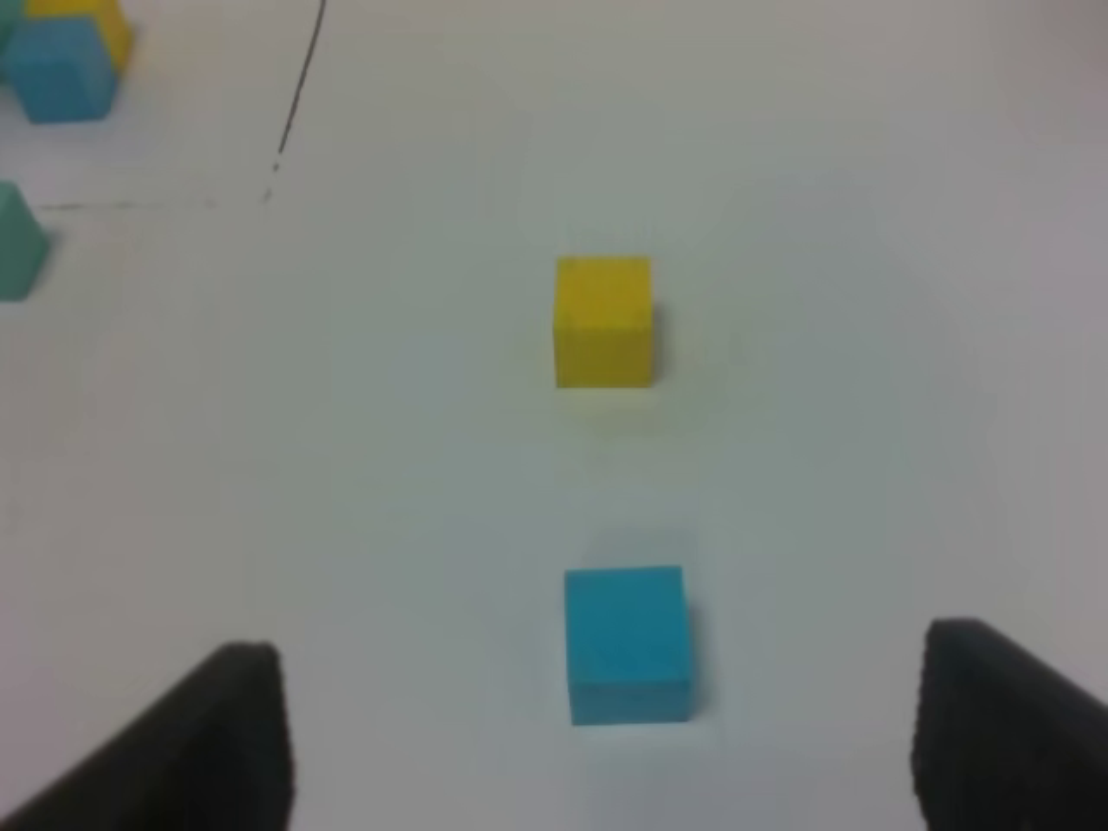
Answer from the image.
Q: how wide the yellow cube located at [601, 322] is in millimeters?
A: about 40 mm
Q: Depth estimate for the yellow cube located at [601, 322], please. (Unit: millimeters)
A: about 426 mm
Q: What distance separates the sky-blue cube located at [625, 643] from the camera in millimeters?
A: about 341 mm
